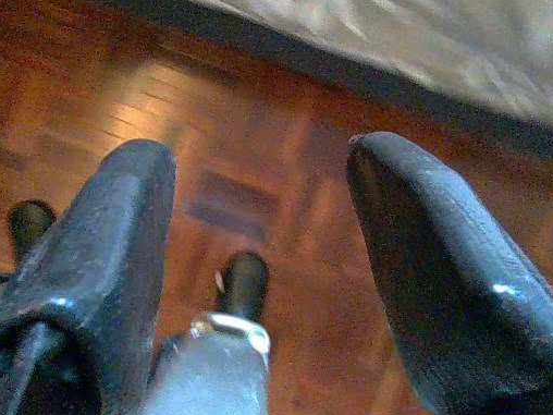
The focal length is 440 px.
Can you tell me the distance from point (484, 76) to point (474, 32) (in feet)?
0.282

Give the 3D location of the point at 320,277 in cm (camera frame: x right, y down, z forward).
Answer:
(6.7, 10.8, 69.0)

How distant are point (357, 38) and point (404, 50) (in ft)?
0.157

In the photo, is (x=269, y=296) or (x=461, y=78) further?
(x=269, y=296)

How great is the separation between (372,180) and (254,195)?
588 mm

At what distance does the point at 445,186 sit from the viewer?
0.227 feet

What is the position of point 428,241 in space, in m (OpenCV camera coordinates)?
(0.023, 0.005, 0.067)

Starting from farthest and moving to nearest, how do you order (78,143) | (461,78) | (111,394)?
(78,143)
(461,78)
(111,394)

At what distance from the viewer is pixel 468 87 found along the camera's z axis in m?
0.479

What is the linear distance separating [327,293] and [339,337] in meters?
0.071

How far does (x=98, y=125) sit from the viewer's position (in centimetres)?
64.7

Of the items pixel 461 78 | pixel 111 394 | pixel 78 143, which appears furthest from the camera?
pixel 78 143

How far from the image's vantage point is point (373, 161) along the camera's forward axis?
0.089 meters

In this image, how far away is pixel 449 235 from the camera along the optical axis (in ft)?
0.208

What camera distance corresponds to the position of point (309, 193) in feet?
2.234

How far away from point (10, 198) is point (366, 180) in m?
0.697

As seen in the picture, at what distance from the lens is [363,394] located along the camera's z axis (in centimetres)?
70.3

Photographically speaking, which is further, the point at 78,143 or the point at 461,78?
the point at 78,143

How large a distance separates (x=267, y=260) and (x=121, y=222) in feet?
2.056

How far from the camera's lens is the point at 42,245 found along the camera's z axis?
0.060 metres

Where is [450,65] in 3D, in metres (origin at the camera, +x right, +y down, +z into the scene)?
(0.175, -0.143, 0.441)

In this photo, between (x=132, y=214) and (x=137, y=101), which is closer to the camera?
(x=132, y=214)

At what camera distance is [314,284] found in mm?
690
